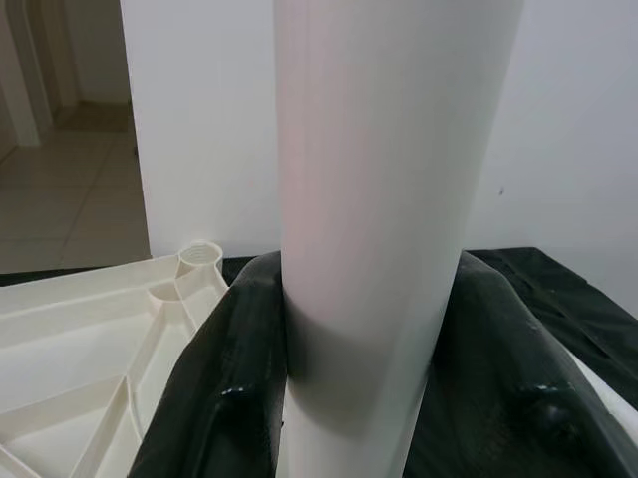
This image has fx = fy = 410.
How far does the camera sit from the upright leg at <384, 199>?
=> ~2.3 in
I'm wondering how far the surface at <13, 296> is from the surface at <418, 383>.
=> ~19.3 in
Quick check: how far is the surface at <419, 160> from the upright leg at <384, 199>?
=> ~0.3 in
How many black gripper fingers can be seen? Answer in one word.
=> Two
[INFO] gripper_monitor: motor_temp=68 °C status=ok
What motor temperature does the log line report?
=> The log line reports a motor temperature of 68 °C.
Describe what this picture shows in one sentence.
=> A tall white cylindrical piece stands between two black gripper fingers, with a white ribbed part to the left, a plain white surface behind it and a tiled floor in the background.
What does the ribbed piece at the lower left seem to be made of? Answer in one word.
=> Plastic
